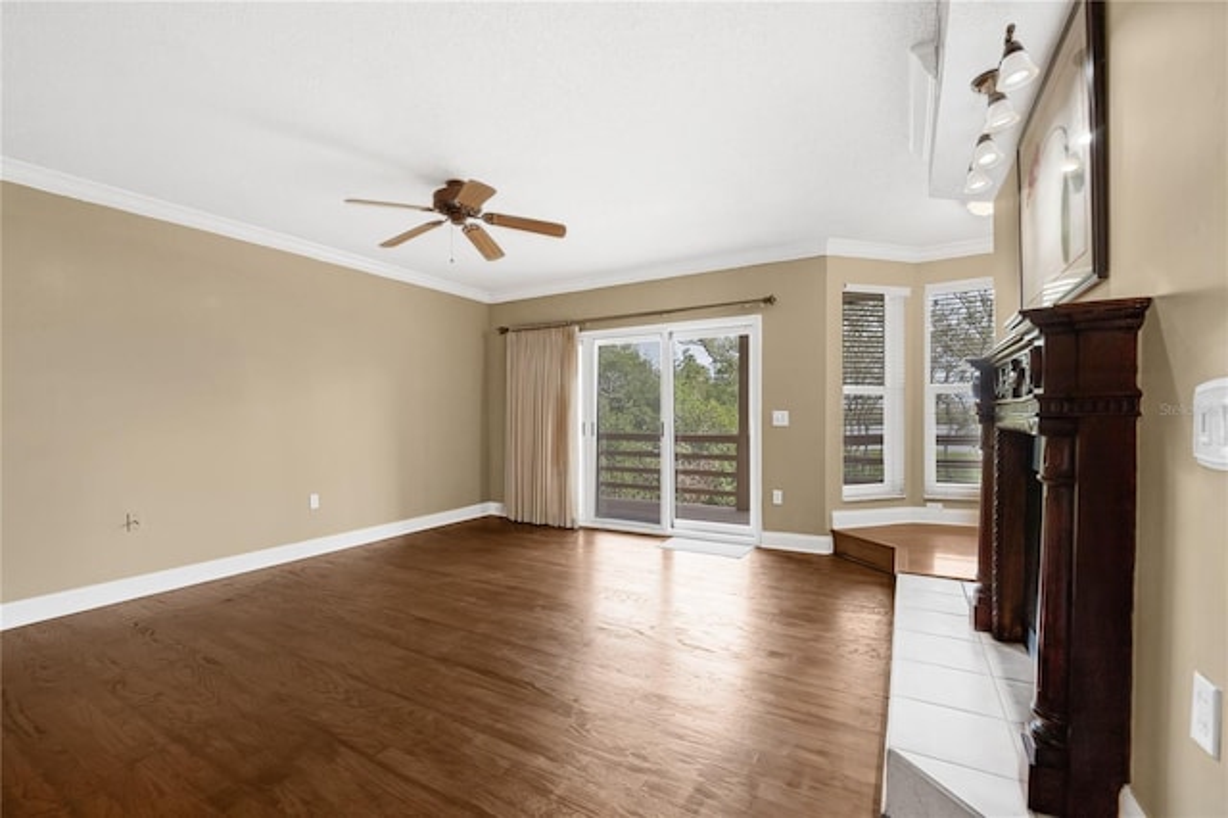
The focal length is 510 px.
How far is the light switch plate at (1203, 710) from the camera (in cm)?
94.9
